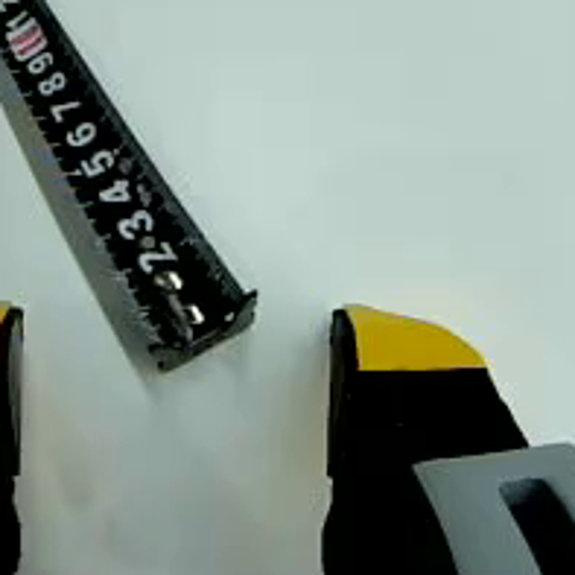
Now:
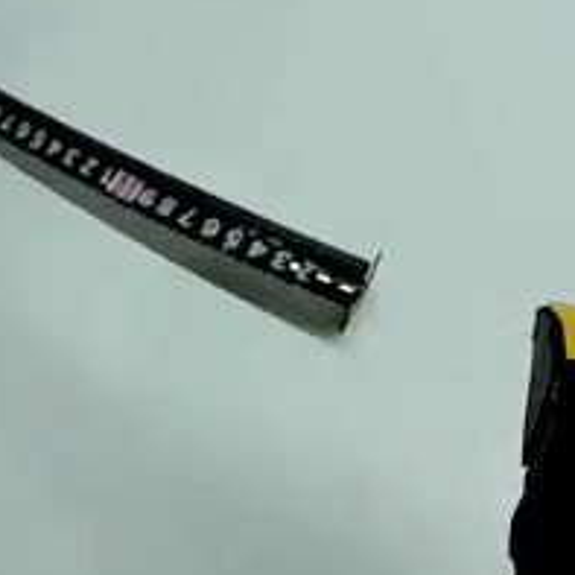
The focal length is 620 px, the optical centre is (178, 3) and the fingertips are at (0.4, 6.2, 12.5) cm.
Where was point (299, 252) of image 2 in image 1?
[163, 226]
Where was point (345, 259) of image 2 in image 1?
[215, 272]
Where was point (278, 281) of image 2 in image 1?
[107, 255]
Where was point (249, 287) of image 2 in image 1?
[78, 243]
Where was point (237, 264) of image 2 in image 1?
[77, 204]
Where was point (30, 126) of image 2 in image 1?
out of view
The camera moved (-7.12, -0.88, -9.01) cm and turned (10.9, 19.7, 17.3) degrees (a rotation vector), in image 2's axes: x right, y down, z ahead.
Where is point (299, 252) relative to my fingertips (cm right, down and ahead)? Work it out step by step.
Same point in image 1: (163, 226)
Lens distortion: noticeable, but triangulation still works here
Without the rotation = (163, 226) rotated by (-10.9, -19.7, -17.3) degrees = (30, 415)
Disparity in x = 30 − 299 = -269 px
Pixels from centre = 30 − 178 = -148 px
Depth = (focal length × move right − pixels from centre × move ahead) ÷ disparity = (620 × (-7.12) − (-148) × (-9.01)) ÷ (-269) = (-4414.4 − 1333.48) ÷ (-269) = -5747.88 ÷ (-269) = 21.4 cm
Right of the camera ≈ 4.5 cm
Down from the camera ≈ 9.2 cm
From the fingertips = (right, down, depth) − fingertips = (4.5, 9.2, 21.4) − (0.4, 6.2, 12.5) = (4.1, 3.0, 8.9) cm
Would the fingertips close on that exact spot? no
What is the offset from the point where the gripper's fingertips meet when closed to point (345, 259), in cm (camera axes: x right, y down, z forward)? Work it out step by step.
Same point in image 1: (215, 272)
Lens distortion: noticeable, but triangulation still works here
Without the rotation = (215, 272) rotated by (-10.9, -19.7, -17.3) degrees = (102, 439)
Disparity in x = 102 − 345 = -243 px
Pixels from centre = 102 − 178 = -76 px
Depth = (focal length × move right − pixels from centre × move ahead) ÷ disparity = (620 × (-7.12) − (-76) × (-9.01)) ÷ (-243) = (-4414.4 − 684.76) ÷ (-243) = -5099.16 ÷ (-243) = 21.0 cm
Right of the camera ≈ 6.2 cm
Down from the camera ≈ 9.5 cm
From the fingertips = (right, down, depth) − fingertips = (6.2, 9.5, 21.0) − (0.4, 6.2, 12.5) = (5.8, 3.3, 8.5) cm
Would the fingertips close on that exact spot? no
